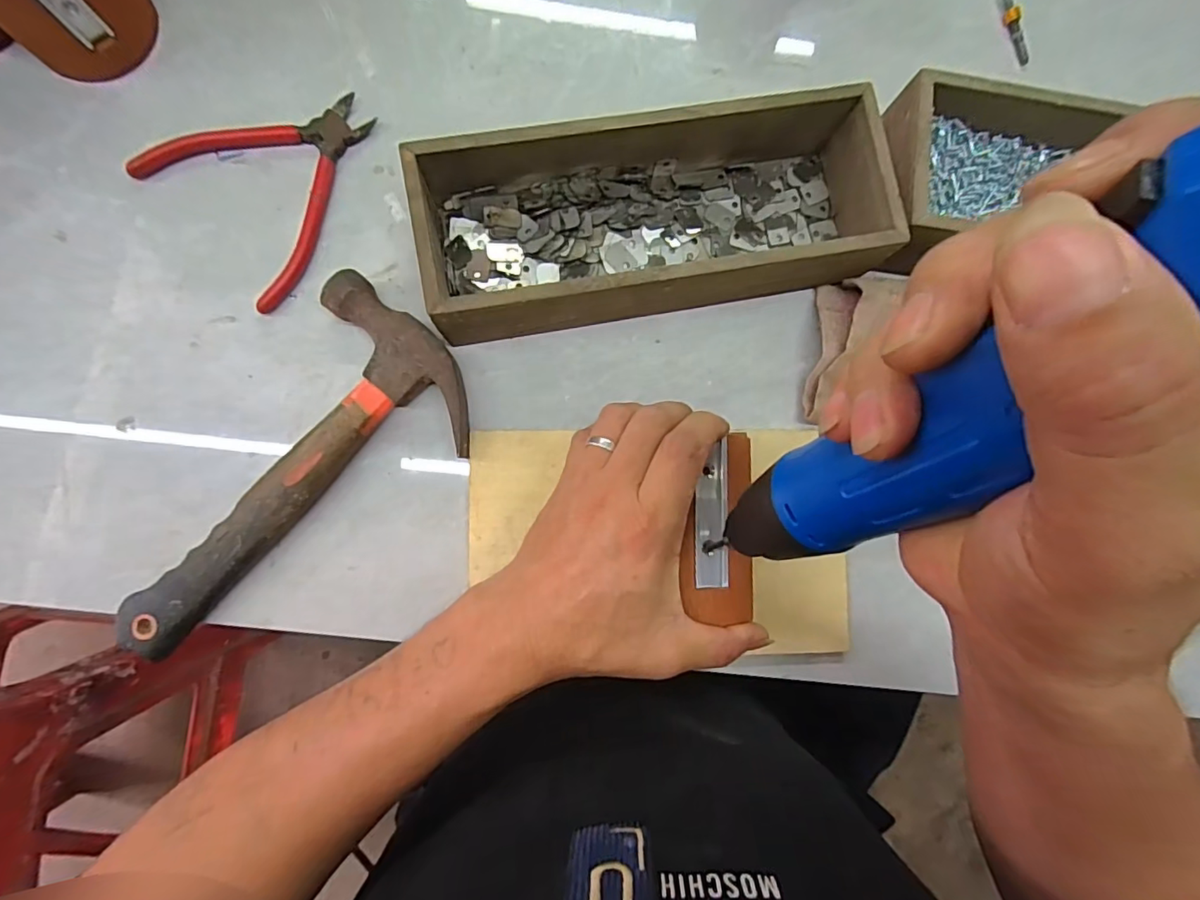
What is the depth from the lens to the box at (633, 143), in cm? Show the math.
Edges: (415, 249), (895, 175)
Actual size parallel to the image plane: about 30.5 cm
Size in the image = sqrt((895 - 415)^2 + (249 - 175)^2) = 486 px
Focal length: about 540 px
Distance from the camera = focal length * actual size / size in the image = 540 * 30.5 / 486 = 33.9 cm
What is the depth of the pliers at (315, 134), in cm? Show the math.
Edges: (125, 167), (375, 120)
Actual size parallel to the image plane: about 16.4 cm
Size in the image = sqrt((375 - 125)^2 + (167 - 120)^2) = 254 px
Distance from the camera = focal length * actual size / size in the image = 540 * 16.4 / 254 = 34.9 cm
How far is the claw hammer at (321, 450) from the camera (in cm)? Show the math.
Edges: (374, 286), (140, 658)
Actual size parallel to the image plane: about 26.5 cm
Size in the image = sqrt((374 - 140)^2 + (658 - 286)^2) = 439 px
Distance from the camera = focal length * actual size / size in the image = 540 * 26.5 / 439 = 32.6 cm
